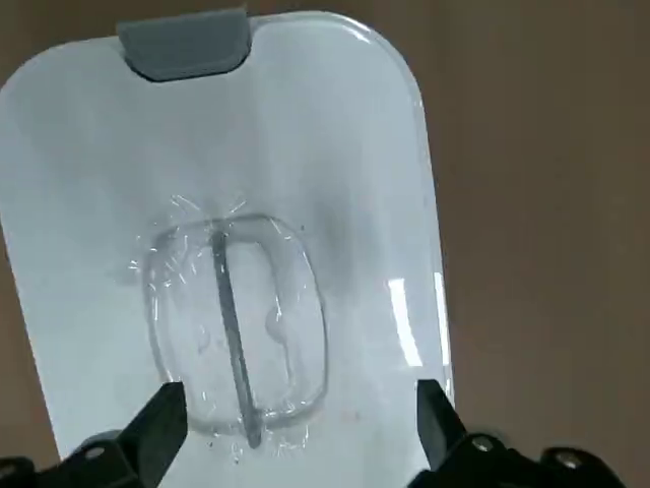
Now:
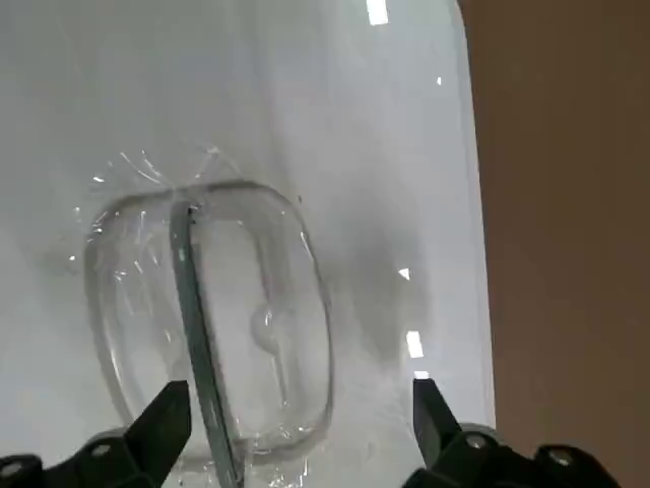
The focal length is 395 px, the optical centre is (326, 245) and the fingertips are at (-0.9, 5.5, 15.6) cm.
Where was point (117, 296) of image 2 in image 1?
[164, 297]
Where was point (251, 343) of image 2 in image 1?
[265, 334]
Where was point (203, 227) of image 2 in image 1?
[231, 247]
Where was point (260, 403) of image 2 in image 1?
[271, 381]
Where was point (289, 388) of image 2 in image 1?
[295, 371]
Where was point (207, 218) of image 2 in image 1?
[234, 240]
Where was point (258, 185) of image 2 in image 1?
[271, 217]
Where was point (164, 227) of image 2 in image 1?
[202, 247]
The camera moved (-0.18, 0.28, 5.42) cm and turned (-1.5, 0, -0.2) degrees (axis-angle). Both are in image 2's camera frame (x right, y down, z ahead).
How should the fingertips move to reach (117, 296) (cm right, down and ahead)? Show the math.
Match in image 1: (164, 297)
Lens distortion: small
With the camera's turn undone = (164, 297) rotated by (1.5, 0, 0.2) degrees = (164, 286)
Parallax in x = 164 - 117 = 47 px
Pixels from centre = 164 - 326 = -162 px
Depth = (focal length × move right - pixels from centre × move ahead) / parallax = (395 × (-0.18) - (-162) × 5.42) / 47 = (-71.1 - (-878.04)) / 47 = 806.94 / 47 = 17.2 cm
Right of the camera = (x - centre x) × depth / focal length = (117 - 326) × 17.2 / 395 = -9.1 cm
Down from the camera = (y - centre y) × depth / focal length = (296 - 245) × 17.2 / 395 = 2.2 cm
Offset = (right, down, depth) - fingertips = (-9.1, 2.2, 17.2) - (-0.9, 5.5, 15.6) = (-8.2, -3.3, 1.6) cm
Between the fingers? no
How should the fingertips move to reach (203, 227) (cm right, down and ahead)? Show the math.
Match in image 1: (231, 247)
Lens distortion: small
With the camera's turn undone = (231, 247) rotated by (1.5, 0, 0.2) degrees = (231, 236)
Parallax in x = 231 - 203 = 28 px
Pixels from centre = 231 - 326 = -95 px
Depth = (focal length × move right - pixels from centre × move ahead) / parallax = (395 × (-0.18) - (-95) × 5.42) / 28 = (-71.1 - (-514.9)) / 28 = 443.8 / 28 = 15.8 cm
Right of the camera = (x - centre x) × depth / focal length = (203 - 326) × 15.8 / 395 = -4.9 cm
Down from the camera = (y - centre y) × depth / focal length = (227 - 245) × 15.8 / 395 = -0.7 cm
Offset = (right, down, depth) - fingertips = (-4.9, -0.7, 15.8) - (-0.9, 5.5, 15.6) = (-4.0, -6.2, 0.2) cm
Between the fingers? no
